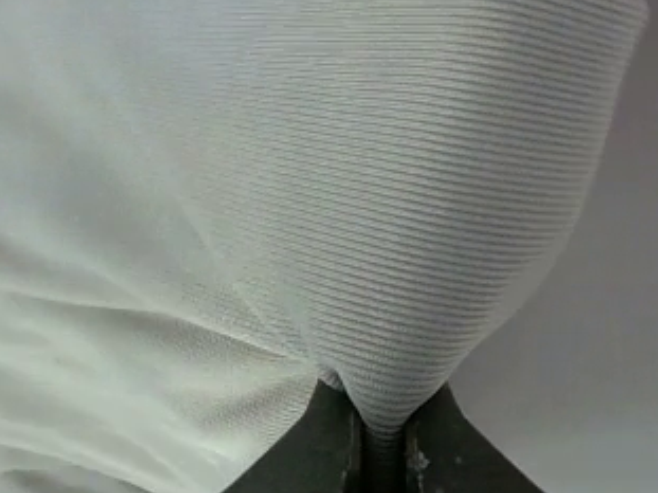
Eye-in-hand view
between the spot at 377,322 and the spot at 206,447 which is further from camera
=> the spot at 206,447
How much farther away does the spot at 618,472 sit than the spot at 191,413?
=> 0.065 m
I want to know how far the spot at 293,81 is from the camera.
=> 0.135 m
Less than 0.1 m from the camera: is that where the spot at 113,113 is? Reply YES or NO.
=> NO
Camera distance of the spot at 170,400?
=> 0.197 m
